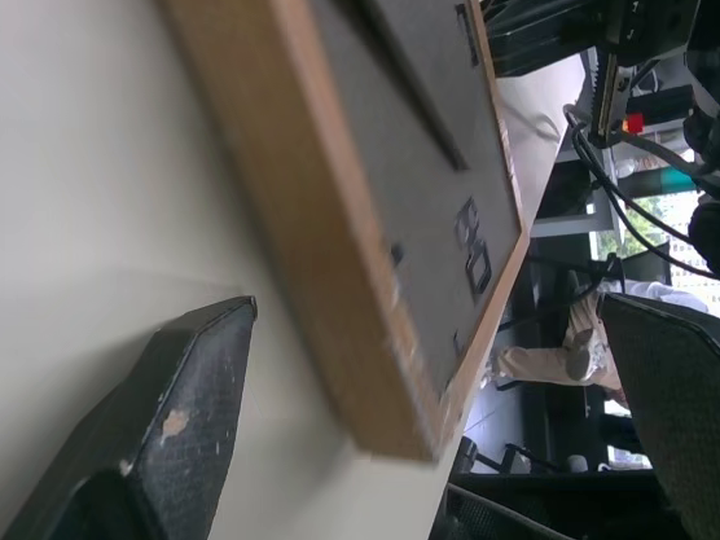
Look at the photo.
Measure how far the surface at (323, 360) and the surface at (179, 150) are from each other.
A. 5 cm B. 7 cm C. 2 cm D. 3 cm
A. 5 cm
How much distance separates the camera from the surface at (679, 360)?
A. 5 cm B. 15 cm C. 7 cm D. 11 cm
C. 7 cm
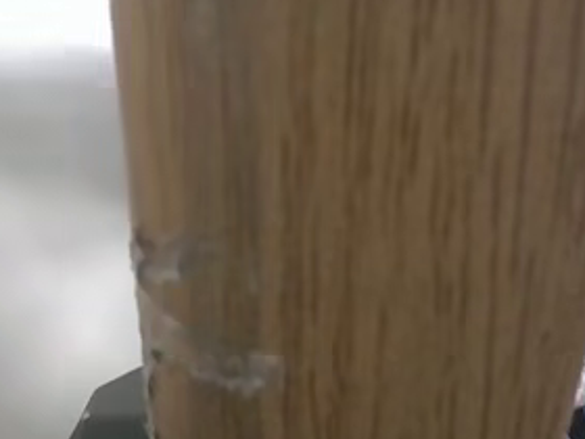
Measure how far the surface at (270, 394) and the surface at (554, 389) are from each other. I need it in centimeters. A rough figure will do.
2 cm
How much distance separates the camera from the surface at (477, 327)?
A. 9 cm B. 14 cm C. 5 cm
C. 5 cm
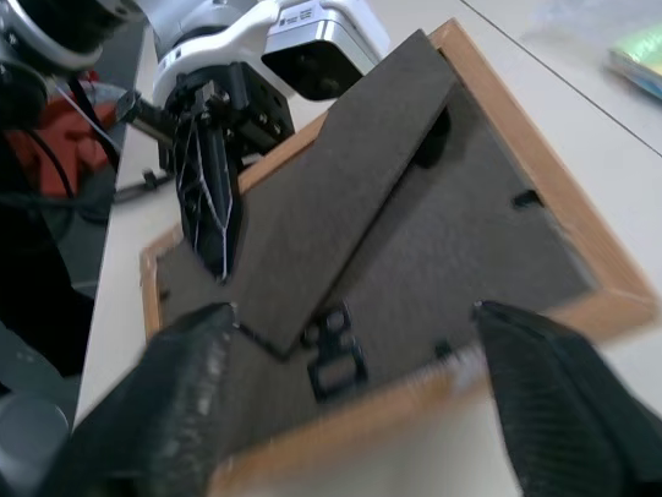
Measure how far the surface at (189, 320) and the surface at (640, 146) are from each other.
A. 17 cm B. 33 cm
B. 33 cm
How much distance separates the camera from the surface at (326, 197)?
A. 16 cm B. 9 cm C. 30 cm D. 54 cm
A. 16 cm
